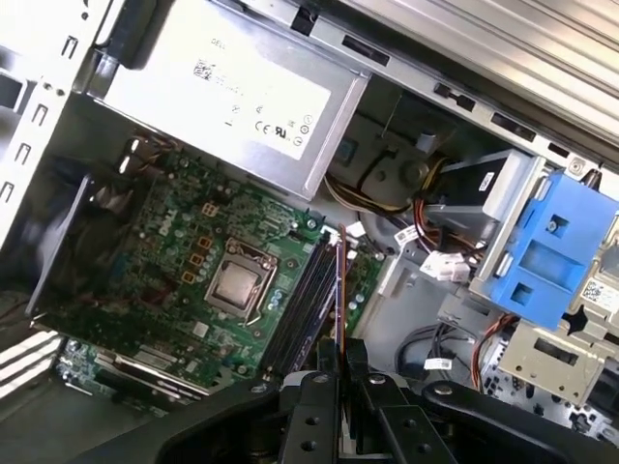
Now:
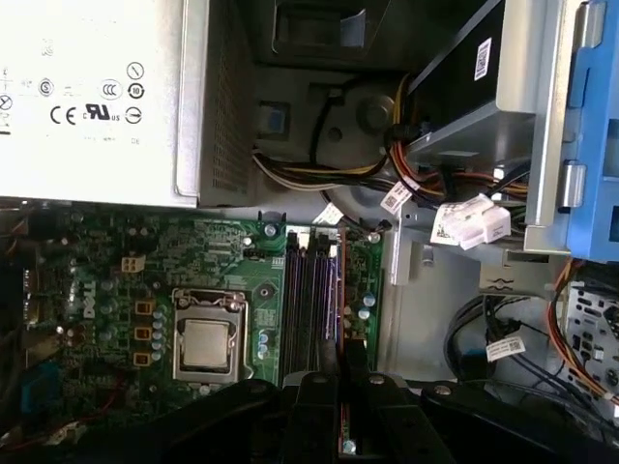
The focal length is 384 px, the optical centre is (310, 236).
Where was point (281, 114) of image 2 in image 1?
[349, 147]
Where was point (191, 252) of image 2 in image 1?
[251, 217]
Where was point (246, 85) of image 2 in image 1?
hidden
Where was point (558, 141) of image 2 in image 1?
[505, 239]
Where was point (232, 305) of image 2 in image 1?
[265, 265]
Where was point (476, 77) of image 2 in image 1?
[480, 189]
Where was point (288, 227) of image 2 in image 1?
[324, 226]
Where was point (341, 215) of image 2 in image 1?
[364, 232]
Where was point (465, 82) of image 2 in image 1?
[474, 187]
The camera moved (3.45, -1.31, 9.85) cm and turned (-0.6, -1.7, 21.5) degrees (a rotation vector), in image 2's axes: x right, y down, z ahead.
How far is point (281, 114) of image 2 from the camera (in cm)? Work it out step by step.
Same point in image 1: (349, 147)
Lens distortion: small
Corrected for the turn = (349, 147) rotated by (0.6, 1.7, -21.5) degrees = (324, 132)
Parallax in x = 324 − 281 = 43 px
Pixels from centre = 324 − 310 = 14 px
Depth = (focal length × move right − pixels from centre × move ahead) / parallax = (384 × 3.45 − 14 × 9.85) / 43 = (1324.8 − 137.9) / 43 = 1186.9 / 43 = 27.6 cm
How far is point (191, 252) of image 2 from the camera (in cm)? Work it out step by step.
Same point in image 1: (251, 217)
Lens distortion: small
Corrected for the turn = (251, 217) rotated by (0.6, 1.7, -21.5) degrees = (259, 234)
Parallax in x = 259 − 191 = 68 px
Pixels from centre = 259 − 310 = -51 px
Depth = (focal length × move right − pixels from centre × move ahead) / parallax = (384 × 3.45 − (-51) × 9.85) / 68 = (1324.8 − (-502.35)) / 68 = 1827.15 / 68 = 26.9 cm
